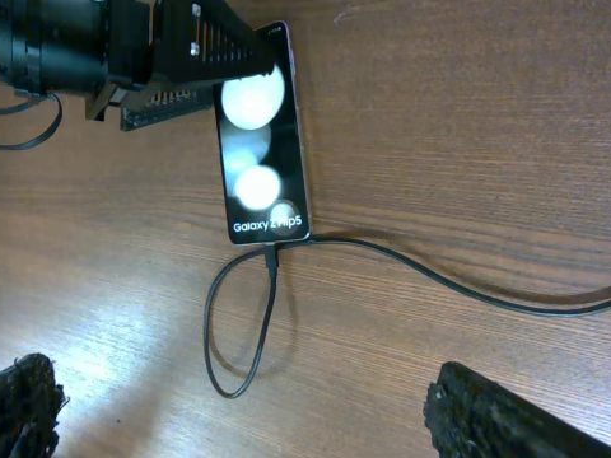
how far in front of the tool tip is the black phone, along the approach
9.7 in.
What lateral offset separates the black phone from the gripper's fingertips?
0.3 in to the right.
